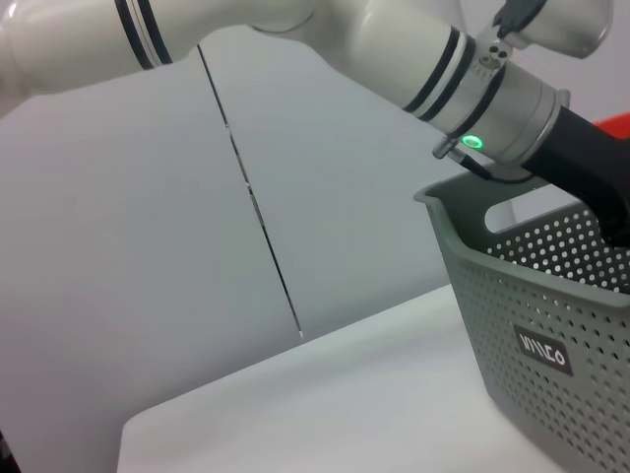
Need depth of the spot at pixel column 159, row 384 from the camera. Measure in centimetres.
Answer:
Estimated at 80.6 centimetres.
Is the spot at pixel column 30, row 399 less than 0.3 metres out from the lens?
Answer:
No.
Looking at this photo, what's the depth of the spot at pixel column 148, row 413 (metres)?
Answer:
Maybe 0.751 metres.
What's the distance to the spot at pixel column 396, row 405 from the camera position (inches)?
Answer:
I'd say 22.6 inches.
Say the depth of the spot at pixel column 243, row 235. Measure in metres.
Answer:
Maybe 0.817 metres.
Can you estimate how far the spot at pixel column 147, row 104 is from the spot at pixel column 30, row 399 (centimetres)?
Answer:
Approximately 40.6 centimetres.
